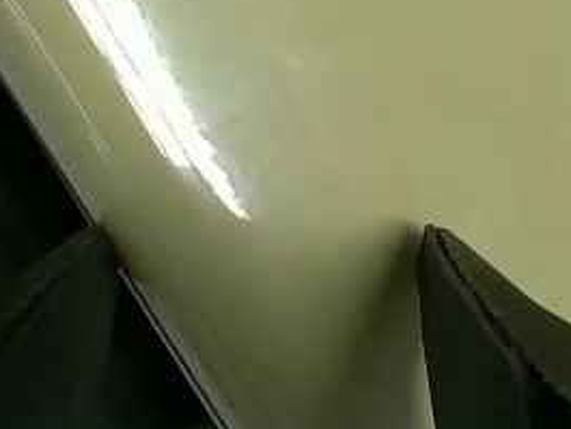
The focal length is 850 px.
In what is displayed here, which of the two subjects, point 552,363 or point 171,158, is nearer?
point 552,363

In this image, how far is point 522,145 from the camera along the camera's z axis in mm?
152

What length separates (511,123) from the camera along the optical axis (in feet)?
0.496

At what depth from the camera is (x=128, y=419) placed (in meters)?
0.327

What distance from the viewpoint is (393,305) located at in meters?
0.146

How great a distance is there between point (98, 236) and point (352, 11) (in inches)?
2.20

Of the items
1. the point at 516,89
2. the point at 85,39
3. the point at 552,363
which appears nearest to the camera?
the point at 552,363

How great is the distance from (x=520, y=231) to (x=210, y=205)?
0.058 metres

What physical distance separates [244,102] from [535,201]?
58 millimetres

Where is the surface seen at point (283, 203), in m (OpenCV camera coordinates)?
(0.000, -0.002, 0.138)

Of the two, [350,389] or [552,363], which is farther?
[350,389]

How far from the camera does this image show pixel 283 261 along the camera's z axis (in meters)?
0.139

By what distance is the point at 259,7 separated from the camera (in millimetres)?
134

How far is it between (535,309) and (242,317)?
5.1cm

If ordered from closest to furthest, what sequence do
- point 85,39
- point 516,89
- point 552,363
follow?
point 552,363 → point 85,39 → point 516,89

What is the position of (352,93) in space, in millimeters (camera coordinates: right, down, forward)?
(11, -20, 140)

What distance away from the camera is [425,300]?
0.471 feet

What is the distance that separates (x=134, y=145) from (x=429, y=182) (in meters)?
0.051

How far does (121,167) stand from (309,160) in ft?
0.099

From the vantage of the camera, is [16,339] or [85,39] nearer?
[16,339]

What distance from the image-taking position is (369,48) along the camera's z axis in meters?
0.140

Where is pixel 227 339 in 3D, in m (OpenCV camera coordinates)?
(-0.009, 0.020, 0.141)

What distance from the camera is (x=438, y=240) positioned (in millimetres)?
138
